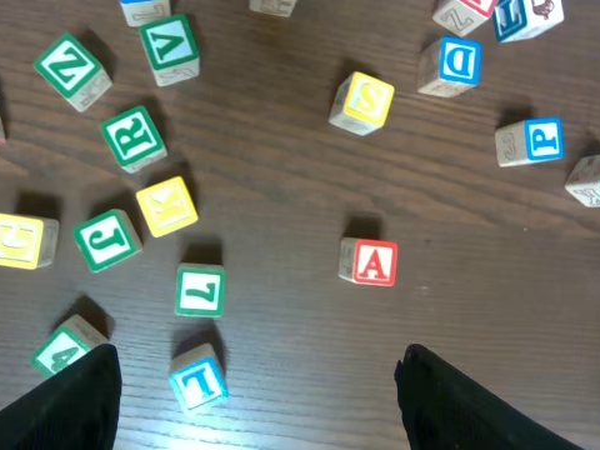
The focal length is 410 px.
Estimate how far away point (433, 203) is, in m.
0.31
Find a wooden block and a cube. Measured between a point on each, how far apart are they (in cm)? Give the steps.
Wooden block: pixel (196, 374), depth ≈ 25.3 cm
Cube: pixel (21, 235), depth ≈ 23.8 cm
Offset in the image plane ≈ 13.3 cm
Depth offset = 25.3 - 23.8 = 1.5 cm
Distance = √(offset in the image plane² + depth offset²) = √(13.3² + 1.5²) = 13.4 cm
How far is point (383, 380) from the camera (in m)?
0.30
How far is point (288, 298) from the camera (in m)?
0.29
